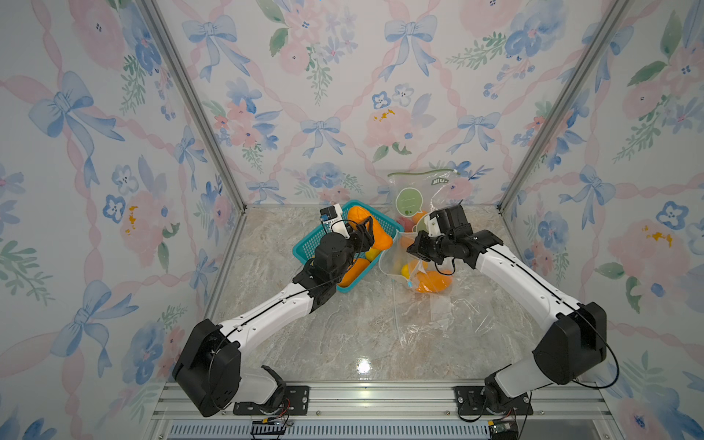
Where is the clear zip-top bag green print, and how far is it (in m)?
(413, 193), 0.975 m
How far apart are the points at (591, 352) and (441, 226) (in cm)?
36.0
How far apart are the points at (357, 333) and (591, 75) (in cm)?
104.6
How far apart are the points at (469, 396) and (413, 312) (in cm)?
27.5
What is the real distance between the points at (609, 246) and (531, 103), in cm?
50.8
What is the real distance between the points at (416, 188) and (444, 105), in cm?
28.9
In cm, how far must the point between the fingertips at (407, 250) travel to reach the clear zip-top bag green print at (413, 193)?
24.2
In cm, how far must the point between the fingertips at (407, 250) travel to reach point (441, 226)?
18.5
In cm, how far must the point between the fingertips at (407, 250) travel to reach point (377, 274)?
21.8
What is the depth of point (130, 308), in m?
0.651
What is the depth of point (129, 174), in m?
0.640
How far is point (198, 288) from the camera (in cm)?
94.8
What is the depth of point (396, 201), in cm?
97.0
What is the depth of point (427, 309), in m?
0.931
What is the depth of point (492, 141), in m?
1.023
